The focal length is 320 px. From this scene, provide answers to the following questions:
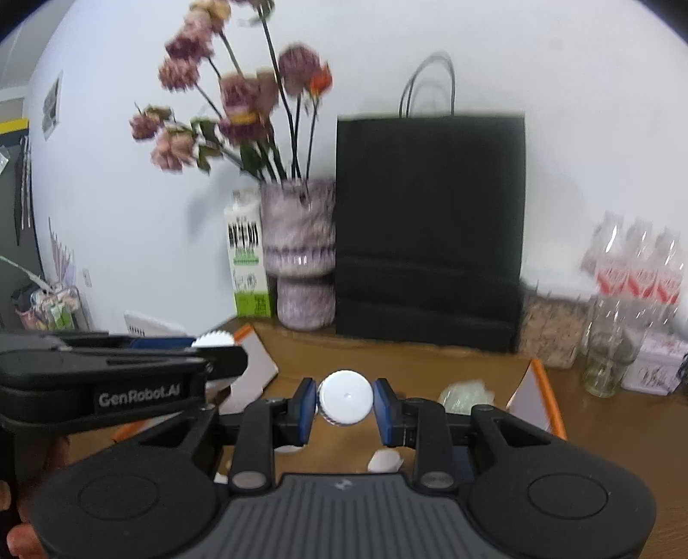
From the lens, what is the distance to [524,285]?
0.357 m

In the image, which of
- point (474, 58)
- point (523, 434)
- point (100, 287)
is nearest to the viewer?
point (523, 434)

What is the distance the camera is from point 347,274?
45.7cm

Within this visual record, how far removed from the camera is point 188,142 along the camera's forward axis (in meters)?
0.387

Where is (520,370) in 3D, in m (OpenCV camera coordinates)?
(0.182, 0.062, 0.295)

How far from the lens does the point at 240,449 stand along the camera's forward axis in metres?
0.067

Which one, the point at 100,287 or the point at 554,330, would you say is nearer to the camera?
the point at 554,330

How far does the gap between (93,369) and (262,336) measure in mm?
314

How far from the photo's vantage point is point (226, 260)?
0.709 metres

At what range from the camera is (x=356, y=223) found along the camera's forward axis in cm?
42.6

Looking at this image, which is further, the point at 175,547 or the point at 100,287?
the point at 100,287

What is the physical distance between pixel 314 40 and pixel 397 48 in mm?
161

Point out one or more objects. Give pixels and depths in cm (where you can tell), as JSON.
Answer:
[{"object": "crumpled clear wrapper", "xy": [467, 394]}, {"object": "glass", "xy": [609, 344]}, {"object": "box", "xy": [540, 389], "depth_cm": 24.8}, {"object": "smaller white bottle cap", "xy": [345, 403], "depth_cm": 13.3}]

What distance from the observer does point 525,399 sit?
274 mm

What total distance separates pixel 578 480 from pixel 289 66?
0.431m

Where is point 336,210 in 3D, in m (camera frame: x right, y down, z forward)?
(-0.013, -0.140, 0.430)

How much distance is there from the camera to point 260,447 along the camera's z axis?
6.9 centimetres

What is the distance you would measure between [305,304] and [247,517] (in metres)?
0.476
